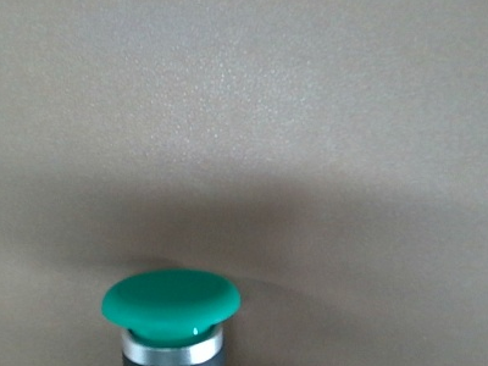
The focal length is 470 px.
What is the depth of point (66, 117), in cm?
15.2
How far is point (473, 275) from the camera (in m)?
0.149
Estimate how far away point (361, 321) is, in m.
0.154
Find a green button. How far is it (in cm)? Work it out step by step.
Position in the image: (170, 308)
Endpoints: (101, 308), (238, 308)
Span in pixels = 238 - 101 = 137 px
Actual span ≈ 3.7 cm
Distance from the camera = focal length * actual span / span in pixels = 470 * 3.7 / 137 = 12.7 cm
